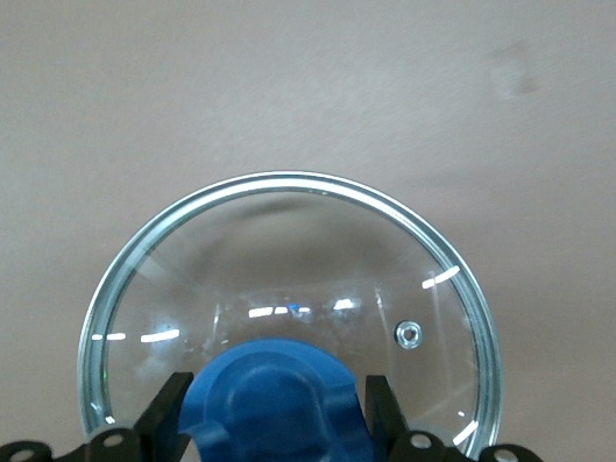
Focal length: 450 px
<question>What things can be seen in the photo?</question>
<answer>A clear glass lid, a blue and black gripper, a plain pale surface</answer>
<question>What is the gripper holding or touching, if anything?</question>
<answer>It seems to be a clear glass lid</answer>
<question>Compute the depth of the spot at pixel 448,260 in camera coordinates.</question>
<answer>~0.197 m</answer>
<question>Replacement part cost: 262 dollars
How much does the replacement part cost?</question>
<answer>The replacement part costs 262 dollars.</answer>
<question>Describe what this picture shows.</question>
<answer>A round, clear glass lid with a small metal-rimmed vent hole is seen behind a blue and black gripper, against a plain pale surface.</answer>
